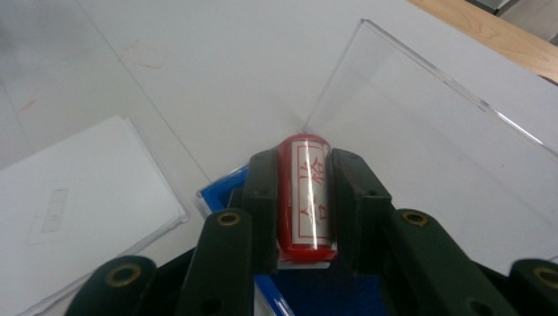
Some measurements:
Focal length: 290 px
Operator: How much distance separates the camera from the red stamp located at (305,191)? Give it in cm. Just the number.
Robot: 9.6
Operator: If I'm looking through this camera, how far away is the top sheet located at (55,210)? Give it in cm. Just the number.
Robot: 18.2
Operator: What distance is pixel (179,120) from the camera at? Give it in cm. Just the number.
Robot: 22.7
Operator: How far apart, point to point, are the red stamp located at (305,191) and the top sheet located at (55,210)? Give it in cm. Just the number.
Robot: 17.6
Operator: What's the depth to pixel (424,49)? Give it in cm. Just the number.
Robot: 28.2
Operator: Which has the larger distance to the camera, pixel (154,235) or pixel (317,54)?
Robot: pixel (317,54)
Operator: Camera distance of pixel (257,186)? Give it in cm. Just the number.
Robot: 8.3
